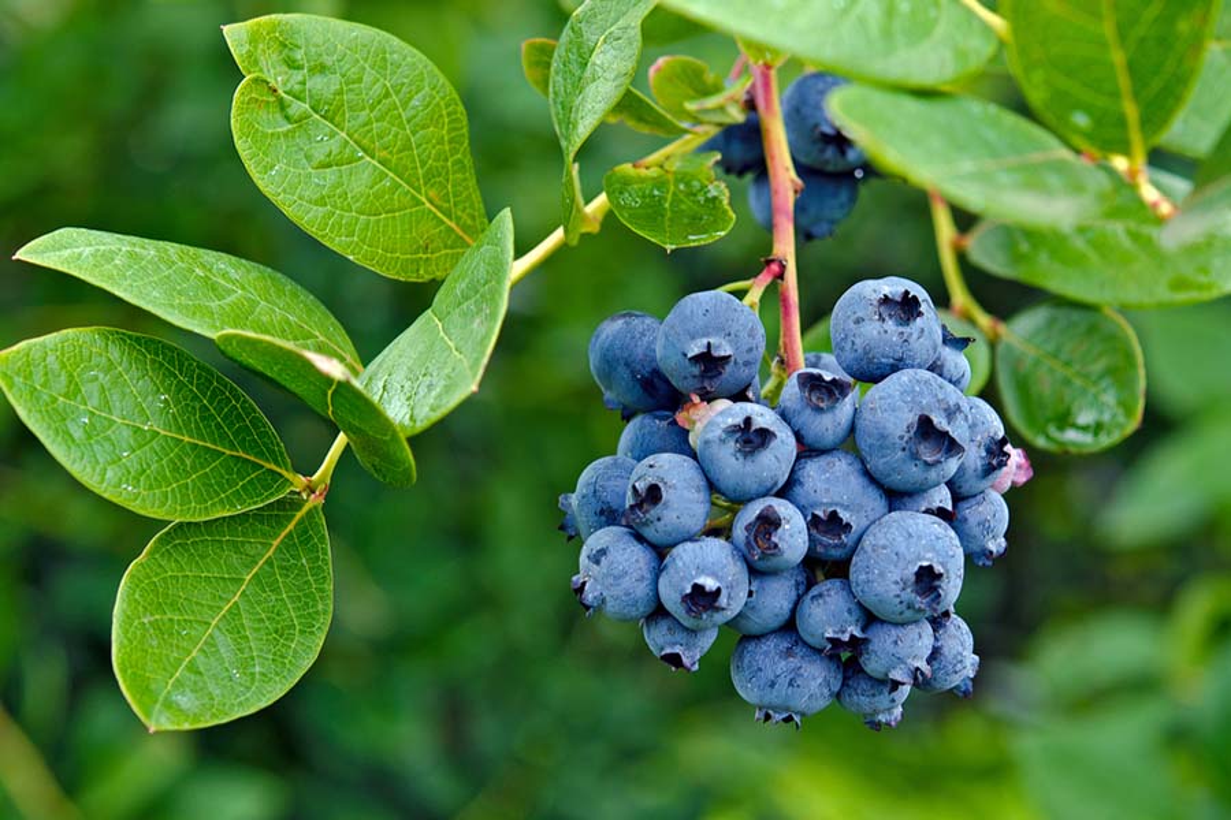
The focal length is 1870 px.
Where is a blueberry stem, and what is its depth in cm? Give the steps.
Position in the image: (780, 207)
Edge pixels: (766, 64), (796, 368)
Span in the image = sqrt((796 - 766)^2 + (368 - 64)^2) = 305 px
True span: about 4.0 cm
Distance = focal length * true span / span in the image = 1870 * 4.0 / 305 = 24.5 cm
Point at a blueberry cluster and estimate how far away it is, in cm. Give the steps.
Position in the image: (795, 499)
Edge pixels: (594, 376), (959, 589)
Span in the image = sqrt((959 - 594)^2 + (589 - 376)^2) = 423 px
True span: about 5.1 cm
Distance = focal length * true span / span in the image = 1870 * 5.1 / 423 = 22.5 cm
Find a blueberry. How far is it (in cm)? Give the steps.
Position in the image: (912, 431)
Edge pixels: (903, 491), (922, 371)
Span in the image = sqrt((922 - 903)^2 + (491 - 371)^2) = 121 px
True span: about 1.4 cm
Distance = focal length * true span / span in the image = 1870 * 1.4 / 121 = 21.6 cm
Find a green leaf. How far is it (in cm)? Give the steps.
Position in the image: (194, 289)
Edge pixels: (30, 242), (353, 346)
Span in the image = sqrt((353 - 30)^2 + (346 - 242)^2) = 339 px
True span: about 4.1 cm
Distance = focal length * true span / span in the image = 1870 * 4.1 / 339 = 22.6 cm
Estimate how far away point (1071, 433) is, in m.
0.281
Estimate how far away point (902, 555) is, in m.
0.217
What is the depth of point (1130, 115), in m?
0.215
